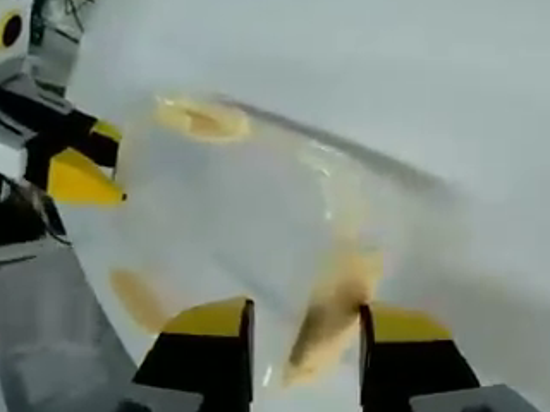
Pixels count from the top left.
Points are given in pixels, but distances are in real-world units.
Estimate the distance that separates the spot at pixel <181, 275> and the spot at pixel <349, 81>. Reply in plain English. They're about 20.8 cm apart.
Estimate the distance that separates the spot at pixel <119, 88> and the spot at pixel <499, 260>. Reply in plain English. They're about 45.0 cm apart.
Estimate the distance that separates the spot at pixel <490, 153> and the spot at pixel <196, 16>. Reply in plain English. They're about 28.9 cm apart.
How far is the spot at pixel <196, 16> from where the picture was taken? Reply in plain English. About 30.9 cm.
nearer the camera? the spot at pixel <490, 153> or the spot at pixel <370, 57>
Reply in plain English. The spot at pixel <490, 153>, it seems.
